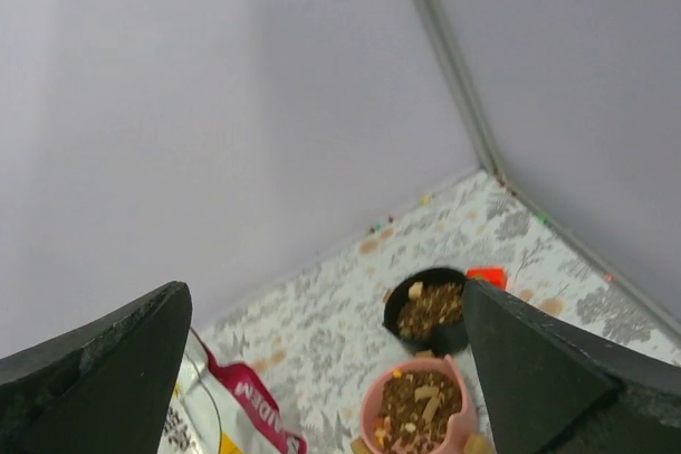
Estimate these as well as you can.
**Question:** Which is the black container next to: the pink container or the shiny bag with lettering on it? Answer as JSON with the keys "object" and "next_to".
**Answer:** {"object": "black container", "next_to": "pink container"}

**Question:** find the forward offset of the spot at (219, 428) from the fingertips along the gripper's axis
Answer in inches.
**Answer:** About 3.5 inches.

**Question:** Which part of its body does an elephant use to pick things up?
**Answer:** An elephant uses its trunk to pick things up.

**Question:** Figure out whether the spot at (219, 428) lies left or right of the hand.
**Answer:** Left.

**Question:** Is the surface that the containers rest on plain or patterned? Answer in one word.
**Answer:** Patterned

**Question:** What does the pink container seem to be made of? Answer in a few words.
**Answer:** Probably plastic

